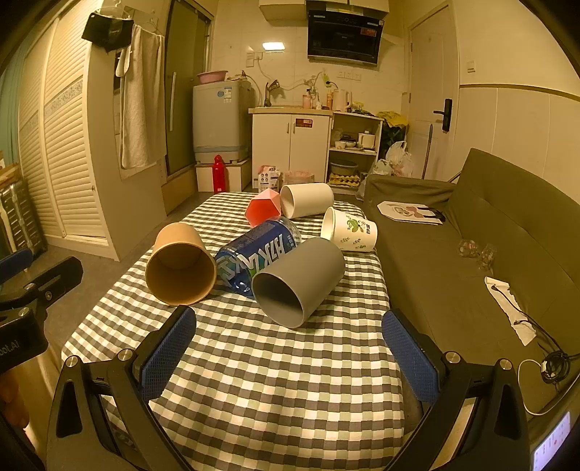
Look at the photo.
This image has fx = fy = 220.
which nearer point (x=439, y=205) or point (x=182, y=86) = point (x=439, y=205)
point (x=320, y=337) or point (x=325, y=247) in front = point (x=320, y=337)
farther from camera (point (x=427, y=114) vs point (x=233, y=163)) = point (x=233, y=163)
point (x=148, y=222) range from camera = 1.37 meters
